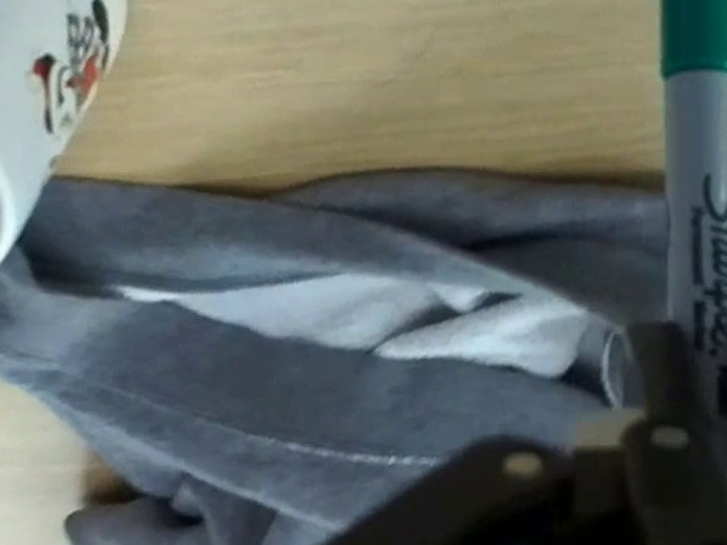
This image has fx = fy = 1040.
farthest of the surface at <366, 349> and the surface at <154, 23> = The surface at <366, 349>
camera depth of the surface at <648, 218> = 371 millimetres
proximity winner the surface at <316, 364> vs the surface at <501, 56> = The surface at <501, 56>
the surface at <413, 407> distance to camera = 439 millimetres
range the surface at <413, 407> to the surface at <648, 218> = 132 millimetres
the surface at <286, 189> range from camera = 407 millimetres
